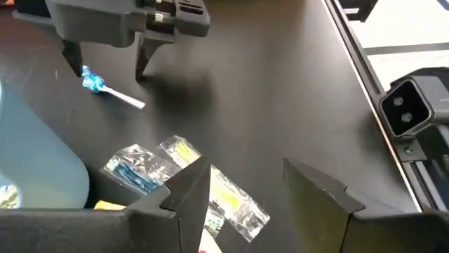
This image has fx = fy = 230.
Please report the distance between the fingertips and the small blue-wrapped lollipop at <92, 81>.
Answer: Approximately 22.8 cm
